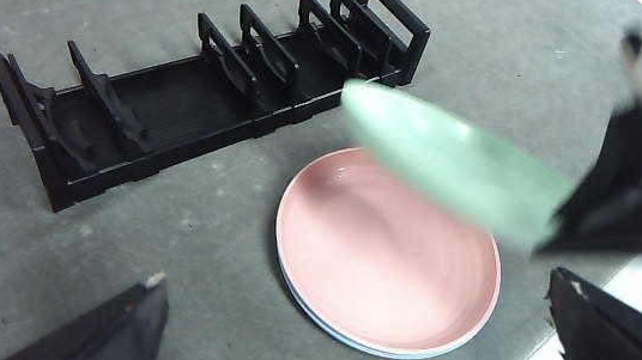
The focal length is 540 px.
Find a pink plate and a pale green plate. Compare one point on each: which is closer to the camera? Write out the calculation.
Pink plate: pixel (403, 279), depth ≈ 47.4 cm
Pale green plate: pixel (453, 147), depth ≈ 40.4 cm
Comparison: 40.4 < 47.4
Closer: pale green plate
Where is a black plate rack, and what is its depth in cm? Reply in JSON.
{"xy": [102, 133], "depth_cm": 50.0}
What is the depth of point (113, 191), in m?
0.473
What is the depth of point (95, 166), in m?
0.458
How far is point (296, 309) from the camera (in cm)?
44.3
